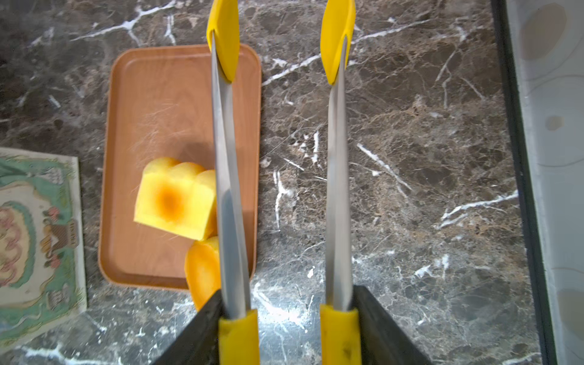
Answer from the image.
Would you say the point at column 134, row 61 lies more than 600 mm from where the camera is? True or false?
false

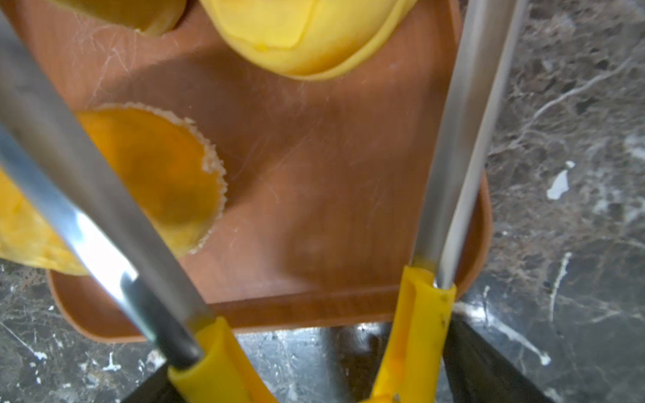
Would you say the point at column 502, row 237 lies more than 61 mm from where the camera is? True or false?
true

